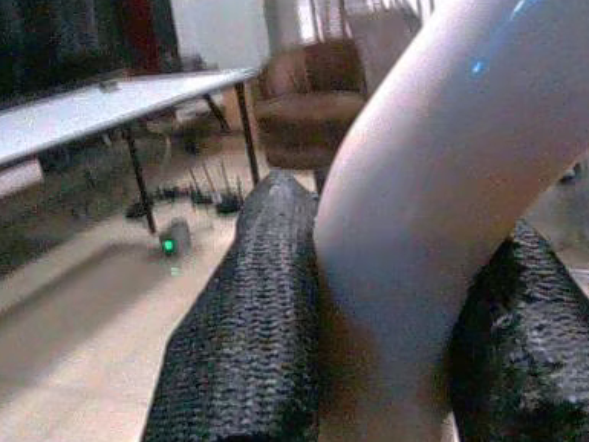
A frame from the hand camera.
Question: How far off is the spot at pixel (476, 214) from whoever took this picture?
A. 4 centimetres
B. 7 centimetres
C. 2 centimetres
Answer: B

Question: From this vantage point, how far off is the spot at pixel (522, 19)?
A. 9 centimetres
B. 6 centimetres
Answer: B

Question: how far away is the spot at pixel (432, 329) from the camera in this shot
A. 7 centimetres
B. 2 centimetres
C. 1 centimetre
D. 4 centimetres
Answer: A

Question: What depth does the camera see the spot at pixel (511, 286) at?
A. 7 centimetres
B. 5 centimetres
Answer: A

Question: What depth would a depth sensor at the camera report for the spot at pixel (471, 323)?
A. 4 centimetres
B. 7 centimetres
Answer: B

Question: How far from the spot at pixel (471, 323) is the spot at pixel (522, 19)?
A. 2 centimetres
B. 3 centimetres
C. 1 centimetre
Answer: B

Question: Please tell me the depth of the spot at pixel (514, 71) as seen from the camera.
A. 6 centimetres
B. 3 centimetres
C. 4 centimetres
Answer: A

